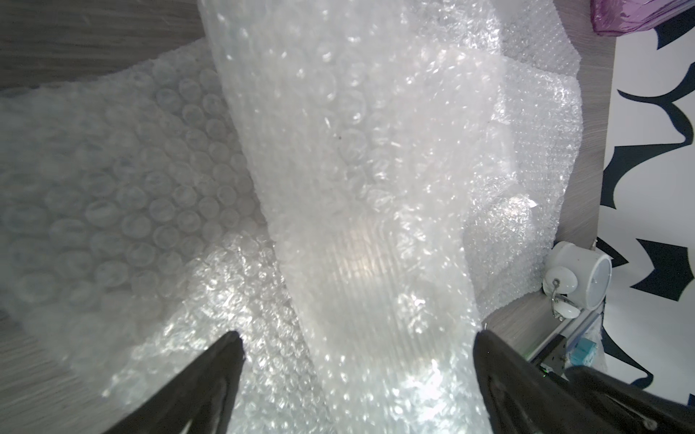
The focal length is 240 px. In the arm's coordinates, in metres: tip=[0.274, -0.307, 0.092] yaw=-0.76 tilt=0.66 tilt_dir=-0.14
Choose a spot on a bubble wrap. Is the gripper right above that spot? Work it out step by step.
Bubble wrap: at (138, 263)
Going straight down, the gripper lands at: (295, 283)
Gap right in the picture ≈ -0.074 m
Gap up in the picture ≈ 0.025 m
Picture right, in the arm's axes = (cos(yaw), sin(yaw)) = (cos(-0.76), sin(-0.76)) = (0.725, -0.689)
Picture up, in the arm's axes = (-sin(yaw), cos(yaw)) = (0.689, 0.725)
Move = gap right * picture right + gap up * picture up = -0.074 * (0.725, -0.689) + 0.025 * (0.689, 0.725) = (-0.036, 0.069) m
New position = tip + move = (0.274, -0.307) + (-0.036, 0.069) = (0.238, -0.238) m
Distance to move = sqrt((-0.036)^2 + 0.069^2) = 0.078 m
Lined up (within 0.02 m)? 0.078 >= 0.02, so no
